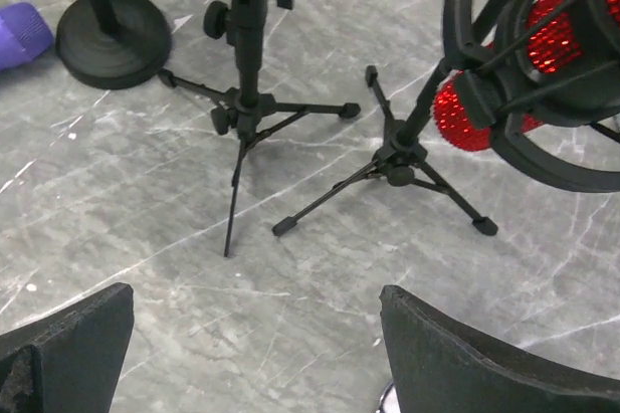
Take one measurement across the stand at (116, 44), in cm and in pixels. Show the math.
True size ≈ 10.8 cm
Edge pixels: (56, 44), (171, 44)
Size in pixels = 171 − 56 = 115 px
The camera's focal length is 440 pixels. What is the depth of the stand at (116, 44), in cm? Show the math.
Depth = focal length × true size / size in pixels = 440 × 10.8 / 115 = 41.3 cm
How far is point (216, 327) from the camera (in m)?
0.361
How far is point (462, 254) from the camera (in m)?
0.393
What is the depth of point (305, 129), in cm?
42.0
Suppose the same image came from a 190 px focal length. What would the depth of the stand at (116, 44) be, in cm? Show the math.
Depth = focal length × true size / size in pixels = 190 × 10.8 / 115 = 17.8 cm
